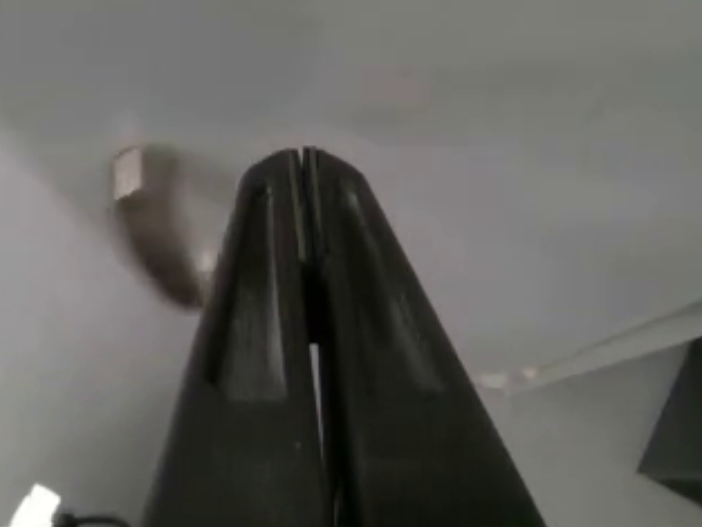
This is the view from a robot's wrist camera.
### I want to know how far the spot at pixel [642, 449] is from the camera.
The spot at pixel [642, 449] sits 85.2 cm from the camera.

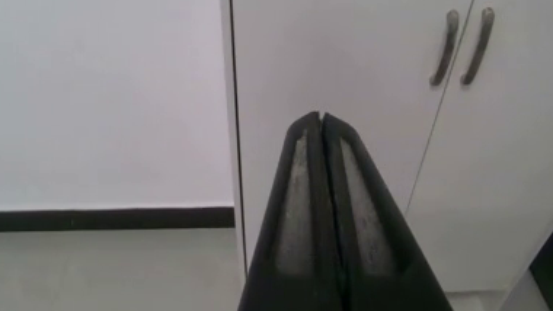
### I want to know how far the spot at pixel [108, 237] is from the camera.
The spot at pixel [108, 237] sits 114.3 cm from the camera.

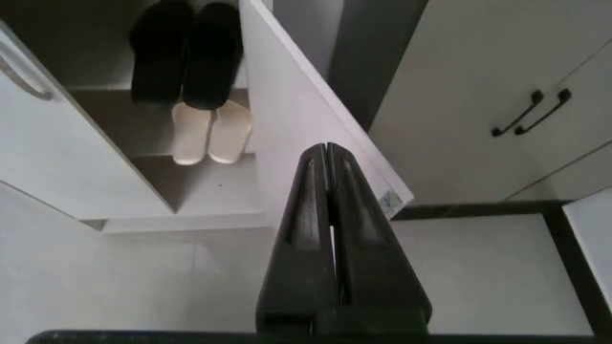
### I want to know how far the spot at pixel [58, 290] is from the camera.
The spot at pixel [58, 290] sits 93.2 cm from the camera.

